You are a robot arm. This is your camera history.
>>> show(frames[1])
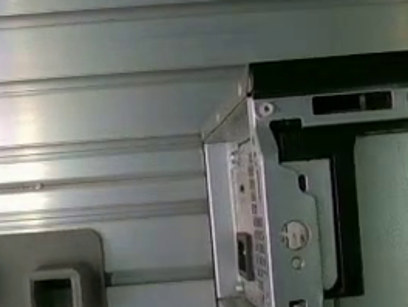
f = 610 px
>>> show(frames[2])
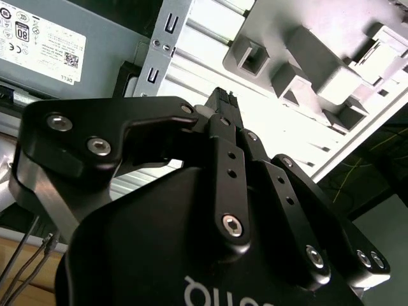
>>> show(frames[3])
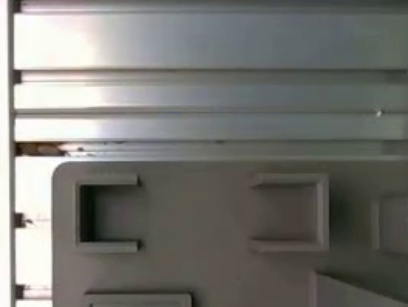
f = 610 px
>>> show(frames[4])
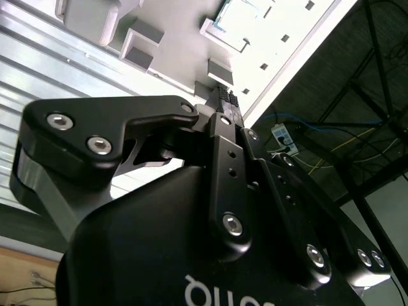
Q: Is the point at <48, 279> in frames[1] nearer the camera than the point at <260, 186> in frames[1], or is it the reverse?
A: the point at <260, 186> in frames[1]
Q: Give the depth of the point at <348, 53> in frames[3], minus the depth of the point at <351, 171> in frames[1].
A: 15.1 cm
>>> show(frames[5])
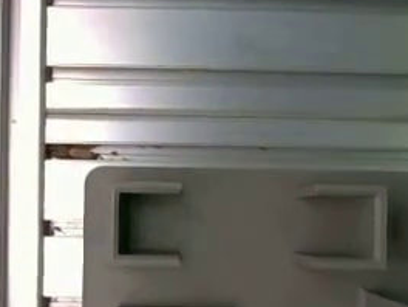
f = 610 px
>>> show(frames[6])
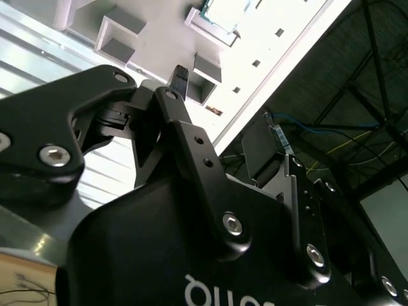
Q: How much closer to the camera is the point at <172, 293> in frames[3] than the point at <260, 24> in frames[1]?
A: 6.0 cm
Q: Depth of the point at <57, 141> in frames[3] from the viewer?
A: around 34.1 cm
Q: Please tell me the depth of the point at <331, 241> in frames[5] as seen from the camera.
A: around 31.8 cm
